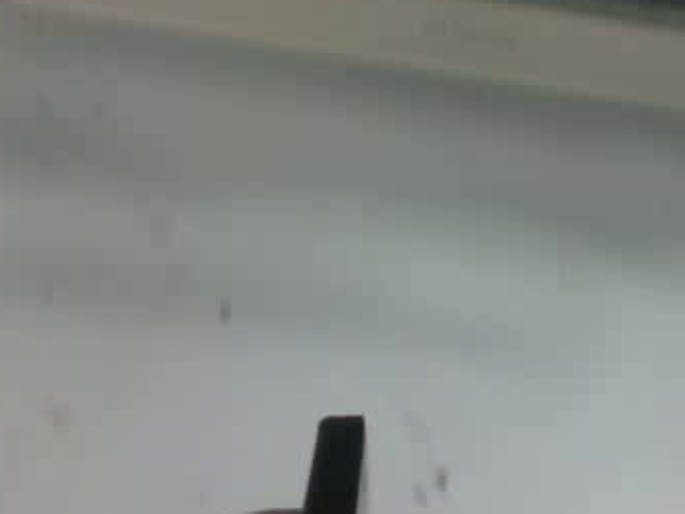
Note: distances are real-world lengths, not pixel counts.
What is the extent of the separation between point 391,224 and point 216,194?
8.3 cm

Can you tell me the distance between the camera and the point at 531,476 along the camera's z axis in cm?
54.2

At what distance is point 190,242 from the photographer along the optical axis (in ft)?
1.858

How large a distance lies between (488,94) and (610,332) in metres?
0.137

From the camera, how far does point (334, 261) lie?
572 mm

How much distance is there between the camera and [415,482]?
535 millimetres

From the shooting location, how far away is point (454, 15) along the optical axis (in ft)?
1.866

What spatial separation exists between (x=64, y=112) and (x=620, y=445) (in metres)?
0.300

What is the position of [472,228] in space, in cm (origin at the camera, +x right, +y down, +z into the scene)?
(6.3, -1.4, 58.9)

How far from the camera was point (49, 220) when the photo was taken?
0.562m

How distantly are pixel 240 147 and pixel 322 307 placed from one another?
0.294ft

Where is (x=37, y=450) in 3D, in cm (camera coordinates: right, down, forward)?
(-12.5, 7.9, 52.0)

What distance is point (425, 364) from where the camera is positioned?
0.557 m

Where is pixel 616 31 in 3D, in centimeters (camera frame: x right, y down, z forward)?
(12.9, -10.6, 56.9)

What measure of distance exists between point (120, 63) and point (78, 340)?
0.141 metres

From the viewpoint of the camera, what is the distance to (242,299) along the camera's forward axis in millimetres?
559

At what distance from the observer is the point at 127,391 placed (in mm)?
535

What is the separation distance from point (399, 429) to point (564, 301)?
10.4cm
